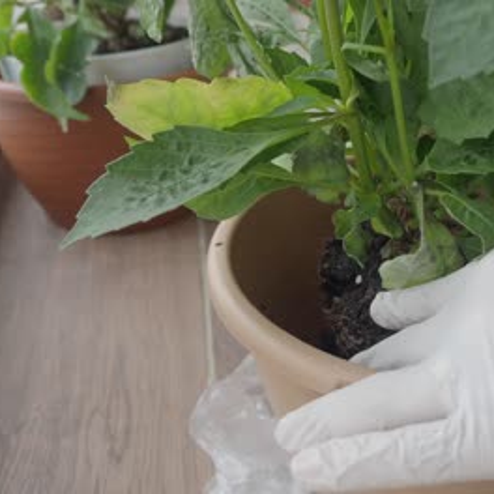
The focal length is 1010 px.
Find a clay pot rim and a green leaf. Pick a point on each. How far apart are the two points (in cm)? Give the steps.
Clay pot rim: at (19, 92), depth ≈ 83.6 cm
Green leaf: at (167, 176), depth ≈ 46.2 cm
Offset in the image plane ≈ 21.8 cm
Depth offset = 83.6 − 46.2 = 37.4 cm
Distance = √(offset in the image plane² + depth offset²) = √(21.8² + 37.4²) = 43.3 cm
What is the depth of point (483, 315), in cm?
49.5
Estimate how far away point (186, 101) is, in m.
0.500
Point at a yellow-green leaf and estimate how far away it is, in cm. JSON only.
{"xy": [193, 103], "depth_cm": 50.1}
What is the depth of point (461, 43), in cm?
37.8
